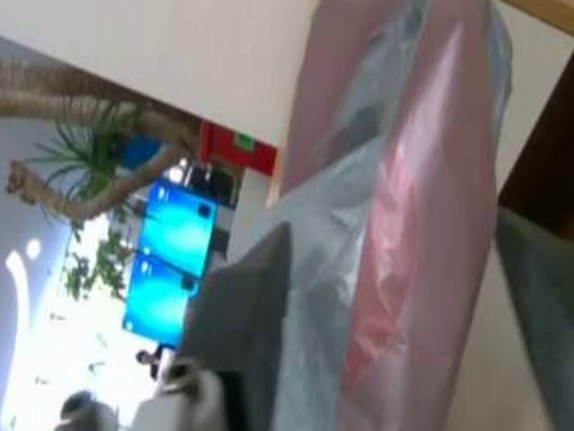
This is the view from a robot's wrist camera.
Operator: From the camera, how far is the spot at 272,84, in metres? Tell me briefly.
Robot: The distance from the camera to the spot at 272,84 is 0.778 m.
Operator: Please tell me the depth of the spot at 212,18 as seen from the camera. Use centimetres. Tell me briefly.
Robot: The camera sees the spot at 212,18 at a depth of 74.3 cm.
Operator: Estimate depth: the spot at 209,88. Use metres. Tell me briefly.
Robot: Looking through the camera, the spot at 209,88 is about 0.799 m away.
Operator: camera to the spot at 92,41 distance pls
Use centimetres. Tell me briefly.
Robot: From the lens, the spot at 92,41 is about 79.3 cm away.
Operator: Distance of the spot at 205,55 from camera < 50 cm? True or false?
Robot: False.
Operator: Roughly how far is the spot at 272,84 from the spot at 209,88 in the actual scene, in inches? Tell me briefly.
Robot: Between the spot at 272,84 and the spot at 209,88, the distance is 3.7 in.
